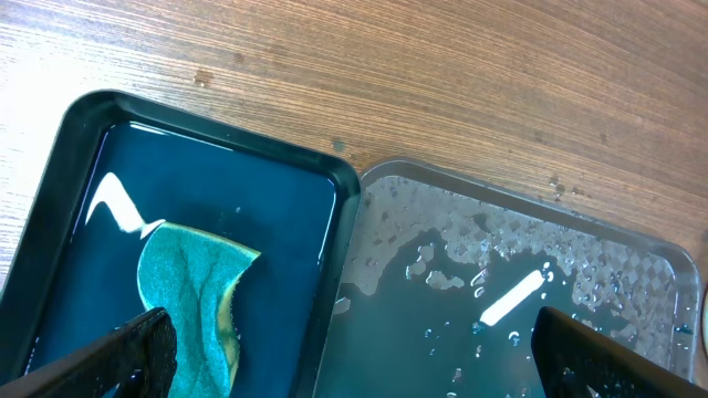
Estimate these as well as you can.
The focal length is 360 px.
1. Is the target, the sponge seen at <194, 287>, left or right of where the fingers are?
left
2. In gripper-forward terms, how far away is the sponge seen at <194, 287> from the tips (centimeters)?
10.7
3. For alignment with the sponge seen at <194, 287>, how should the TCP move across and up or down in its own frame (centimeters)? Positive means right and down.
-10.1, 7.7
